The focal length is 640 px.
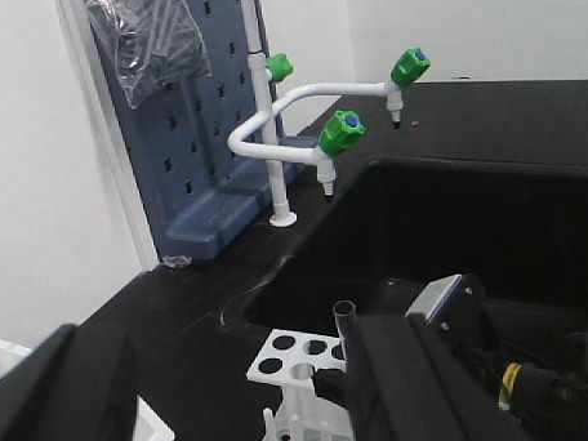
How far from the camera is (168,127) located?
0.93 meters

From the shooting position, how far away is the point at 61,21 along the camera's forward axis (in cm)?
78.2

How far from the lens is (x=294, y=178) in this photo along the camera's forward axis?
44.84 inches

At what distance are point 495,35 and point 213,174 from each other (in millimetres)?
710

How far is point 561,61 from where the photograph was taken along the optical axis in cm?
134.0

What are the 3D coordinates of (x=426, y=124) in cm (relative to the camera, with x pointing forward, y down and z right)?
(126.7, -18.8, 25.7)

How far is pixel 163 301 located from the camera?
0.92 meters

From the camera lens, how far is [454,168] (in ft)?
3.53

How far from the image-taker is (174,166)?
0.96 m

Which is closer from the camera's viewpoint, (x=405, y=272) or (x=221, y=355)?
(x=221, y=355)

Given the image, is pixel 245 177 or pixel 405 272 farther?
pixel 405 272

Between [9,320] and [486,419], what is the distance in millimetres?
814

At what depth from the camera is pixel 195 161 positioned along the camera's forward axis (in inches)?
39.26

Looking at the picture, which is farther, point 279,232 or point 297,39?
point 297,39

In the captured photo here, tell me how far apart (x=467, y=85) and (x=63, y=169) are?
0.93 m

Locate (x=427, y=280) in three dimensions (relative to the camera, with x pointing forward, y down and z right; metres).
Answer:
(1.186, 0.108, 0.240)

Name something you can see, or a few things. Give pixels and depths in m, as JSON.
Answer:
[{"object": "blue pegboard", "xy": [181, 88], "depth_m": 0.939}, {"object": "black sink", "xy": [488, 226], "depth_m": 1.090}, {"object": "rack", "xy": [288, 361], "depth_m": 0.563}]

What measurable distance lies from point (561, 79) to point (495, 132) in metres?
0.28
